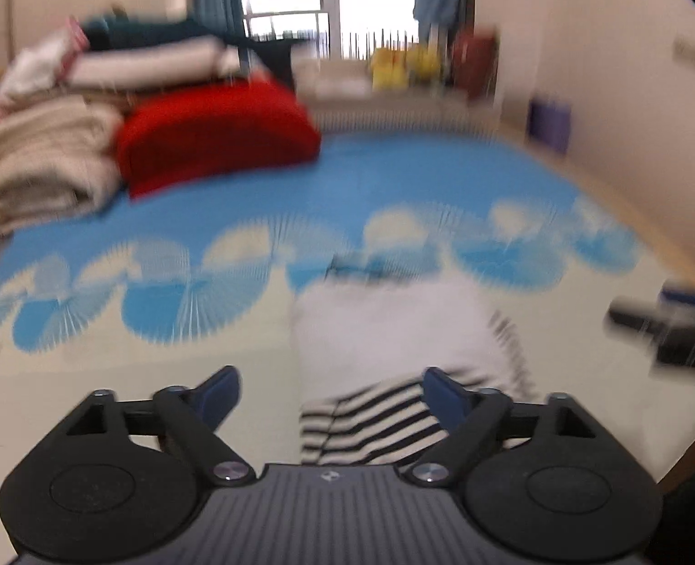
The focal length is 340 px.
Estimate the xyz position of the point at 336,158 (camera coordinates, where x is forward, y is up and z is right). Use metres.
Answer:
(1.033, 0.395, -0.034)

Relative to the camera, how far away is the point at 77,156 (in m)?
0.690

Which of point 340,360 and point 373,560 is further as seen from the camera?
point 340,360

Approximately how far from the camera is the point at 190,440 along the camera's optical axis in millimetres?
66

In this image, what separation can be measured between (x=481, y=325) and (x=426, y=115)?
1.349 m

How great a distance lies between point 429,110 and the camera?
4.613 ft

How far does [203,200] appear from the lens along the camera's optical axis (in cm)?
80.5

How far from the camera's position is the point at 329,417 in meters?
0.285

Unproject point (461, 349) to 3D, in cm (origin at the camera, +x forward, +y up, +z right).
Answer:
(34.0, -7.0, 12.1)

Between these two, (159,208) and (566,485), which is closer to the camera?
(566,485)

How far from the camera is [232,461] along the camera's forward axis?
0.060 meters

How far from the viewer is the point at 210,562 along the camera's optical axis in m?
0.034

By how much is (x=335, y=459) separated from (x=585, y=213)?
3.142 feet

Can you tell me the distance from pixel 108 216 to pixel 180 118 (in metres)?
0.337

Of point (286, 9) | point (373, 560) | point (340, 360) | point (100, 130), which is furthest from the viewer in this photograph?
point (286, 9)

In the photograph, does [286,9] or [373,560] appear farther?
[286,9]

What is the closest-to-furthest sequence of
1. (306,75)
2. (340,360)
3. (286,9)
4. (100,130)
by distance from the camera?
(340,360) → (100,130) → (306,75) → (286,9)

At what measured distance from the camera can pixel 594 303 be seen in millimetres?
510

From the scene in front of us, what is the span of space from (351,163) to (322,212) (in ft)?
1.123

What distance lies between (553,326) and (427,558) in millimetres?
539

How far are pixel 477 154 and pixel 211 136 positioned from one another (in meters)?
0.909

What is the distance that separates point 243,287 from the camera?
53.6cm

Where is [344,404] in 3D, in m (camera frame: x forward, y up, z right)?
(0.289, -0.109, -0.002)
